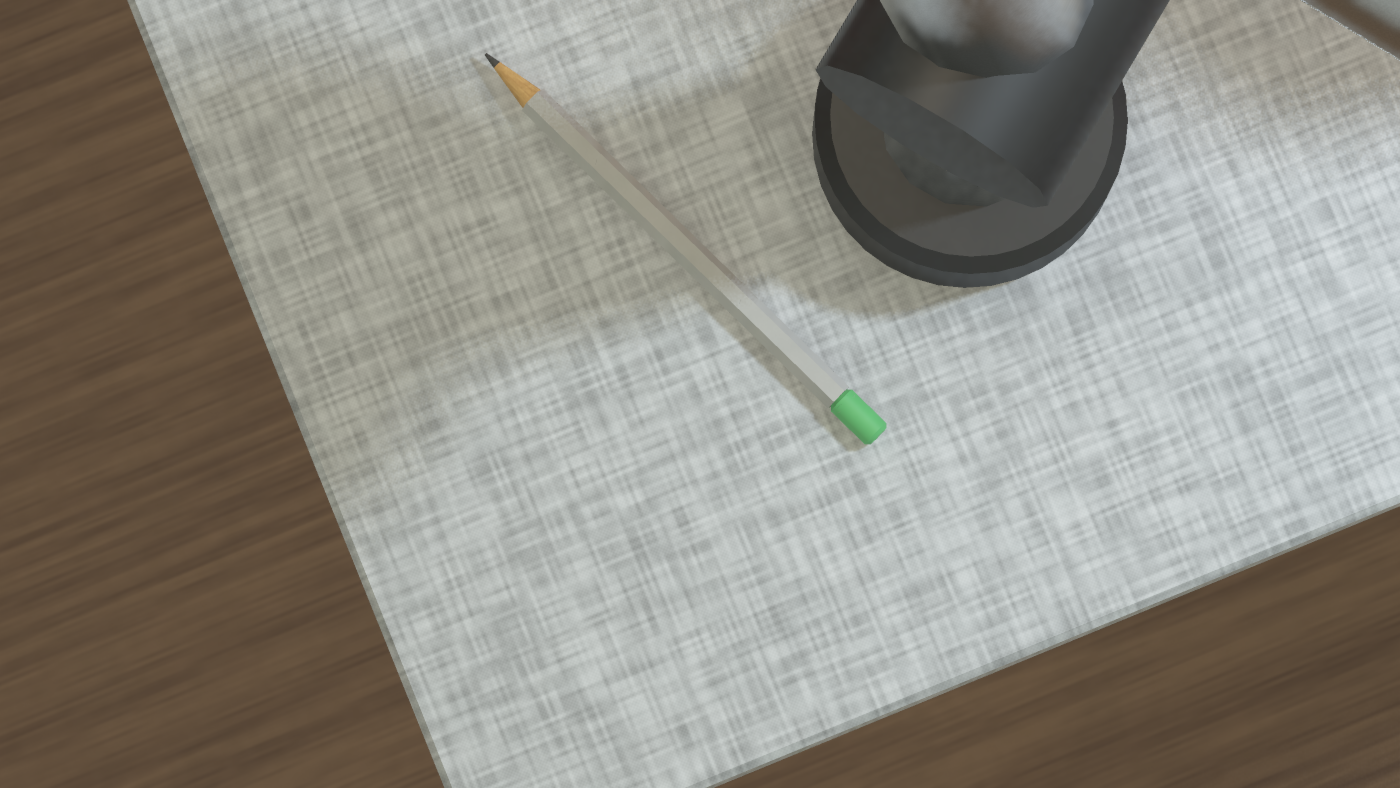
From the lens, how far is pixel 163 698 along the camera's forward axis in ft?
6.75

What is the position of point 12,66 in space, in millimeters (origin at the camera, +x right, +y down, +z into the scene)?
(-283, -135, 2087)

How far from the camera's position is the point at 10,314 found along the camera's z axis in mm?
2075

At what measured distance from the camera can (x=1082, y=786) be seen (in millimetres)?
2054

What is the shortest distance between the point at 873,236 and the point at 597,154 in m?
0.08

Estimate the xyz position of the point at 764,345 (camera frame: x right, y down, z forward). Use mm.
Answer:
(17, -13, 1338)

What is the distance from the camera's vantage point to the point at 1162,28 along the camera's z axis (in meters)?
1.35

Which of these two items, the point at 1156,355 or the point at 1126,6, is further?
the point at 1156,355

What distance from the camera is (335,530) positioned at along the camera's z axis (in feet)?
6.78

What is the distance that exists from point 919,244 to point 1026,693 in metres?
0.77

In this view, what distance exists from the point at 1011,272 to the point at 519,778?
185 millimetres

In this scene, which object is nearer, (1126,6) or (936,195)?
(1126,6)

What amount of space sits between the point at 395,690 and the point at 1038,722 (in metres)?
0.26

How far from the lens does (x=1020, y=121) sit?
114.5 cm

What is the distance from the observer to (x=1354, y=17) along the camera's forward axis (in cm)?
92.3

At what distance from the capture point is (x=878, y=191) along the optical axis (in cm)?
131.2

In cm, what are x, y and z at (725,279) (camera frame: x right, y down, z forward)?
(0.7, -3.0, 133.7)

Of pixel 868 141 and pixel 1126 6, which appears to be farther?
pixel 868 141

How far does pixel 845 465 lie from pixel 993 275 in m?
0.07

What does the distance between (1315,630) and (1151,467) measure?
0.74 m

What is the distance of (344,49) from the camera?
1352 millimetres
